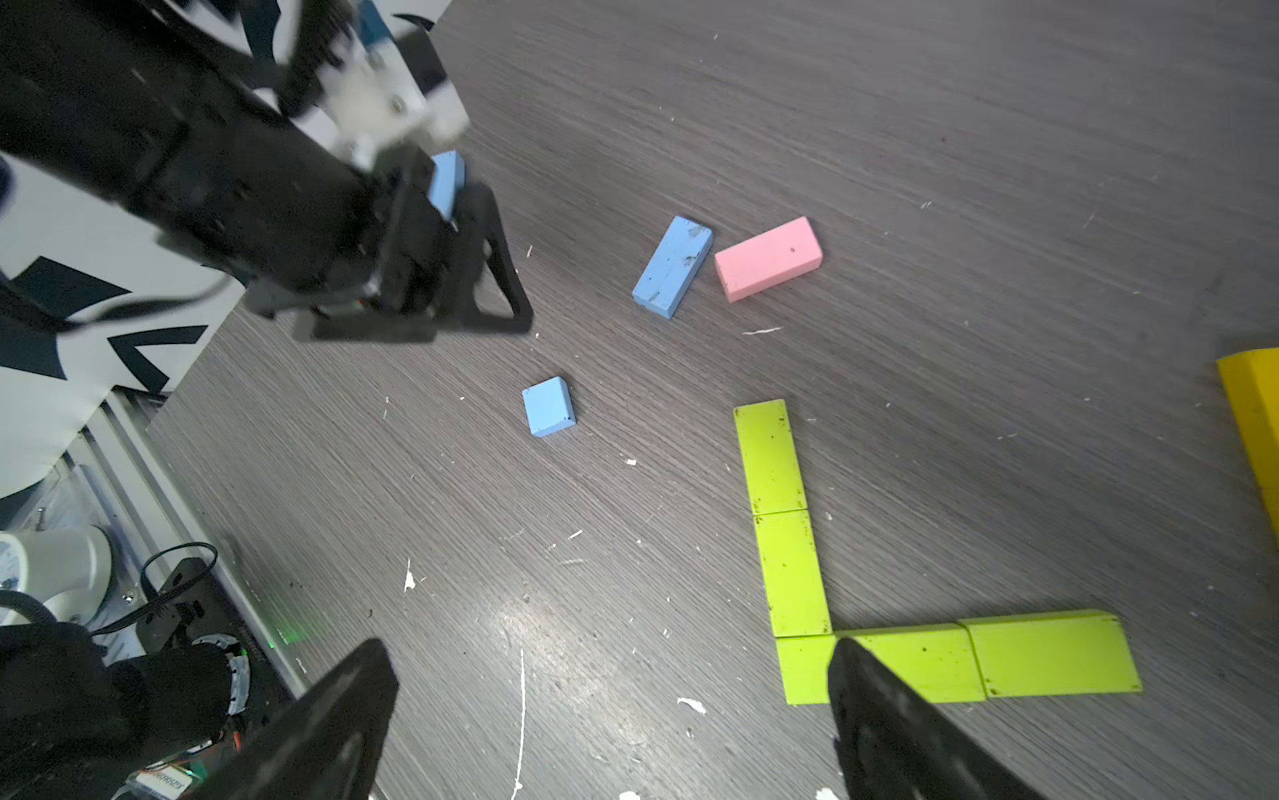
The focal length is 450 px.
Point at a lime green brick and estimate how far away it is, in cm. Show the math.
Position in the image: (783, 521)
Edge pixels: (764, 580), (819, 570)
Apparent size = sqrt((819 - 764)^2 + (580 - 570)^2) = 56 px
True size ≈ 3.0 cm
Distance = focal length * true size / apparent size = 450 * 3.0 / 56 = 24.1 cm
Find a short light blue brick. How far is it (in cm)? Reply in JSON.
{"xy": [671, 268], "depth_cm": 30.2}
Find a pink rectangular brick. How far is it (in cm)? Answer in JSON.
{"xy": [767, 259], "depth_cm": 28.3}
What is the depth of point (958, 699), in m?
0.213
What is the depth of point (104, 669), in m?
0.264
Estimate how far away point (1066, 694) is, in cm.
20.3
